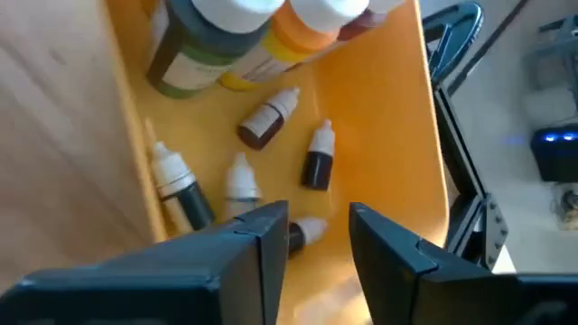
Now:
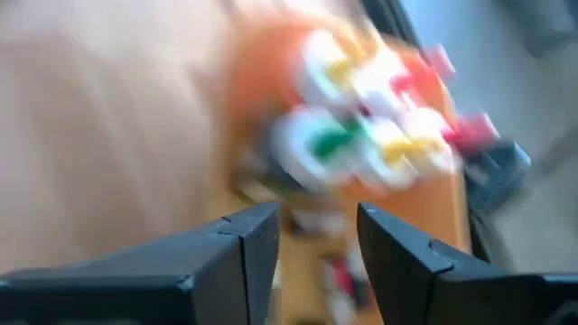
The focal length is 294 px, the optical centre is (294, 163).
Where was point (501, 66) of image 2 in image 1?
out of view
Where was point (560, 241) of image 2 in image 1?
[498, 123]
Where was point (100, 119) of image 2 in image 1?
out of view
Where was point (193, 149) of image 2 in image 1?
[101, 44]
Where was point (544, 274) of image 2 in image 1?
on the gripper
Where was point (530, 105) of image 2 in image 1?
out of view
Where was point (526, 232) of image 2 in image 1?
[472, 119]
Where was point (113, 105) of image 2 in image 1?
out of view
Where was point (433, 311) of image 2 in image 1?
on the gripper
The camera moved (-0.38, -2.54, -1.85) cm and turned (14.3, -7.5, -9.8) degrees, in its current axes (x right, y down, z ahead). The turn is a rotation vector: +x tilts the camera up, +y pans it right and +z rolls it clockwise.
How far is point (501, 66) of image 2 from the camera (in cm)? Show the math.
Match in image 1: out of view, so can't triangulate
Depth by eye ~ 208.7 cm
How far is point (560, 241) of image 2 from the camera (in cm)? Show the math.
Match in image 1: (498, 123)
Lens distortion: small
With the camera's turn undone = (498, 123) rotated by (-14.3, 7.5, 9.8) degrees = (562, 240)
Shift in x = 562 - 560 = 2 px, too small to triangulate
Depth by eye ~ 209.0 cm
